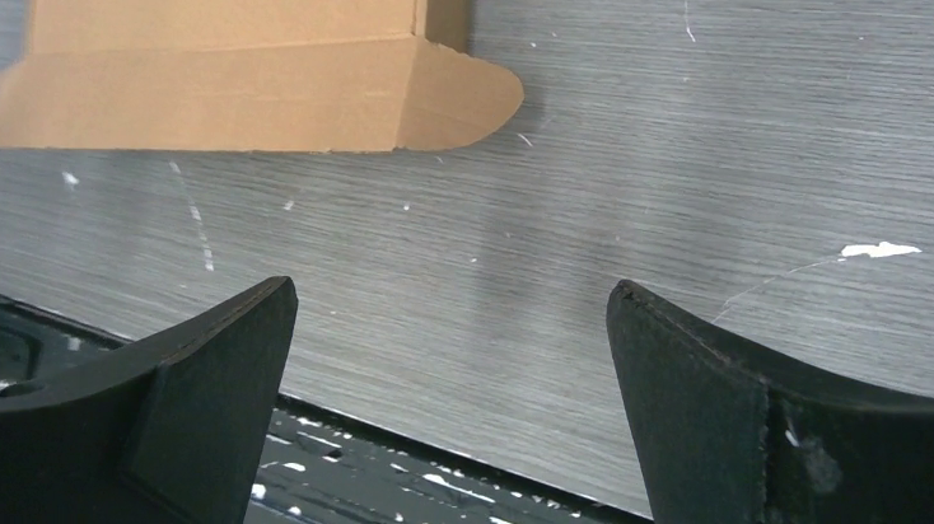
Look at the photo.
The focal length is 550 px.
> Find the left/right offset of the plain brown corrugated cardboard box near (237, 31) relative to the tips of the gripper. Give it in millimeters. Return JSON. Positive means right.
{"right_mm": -108}
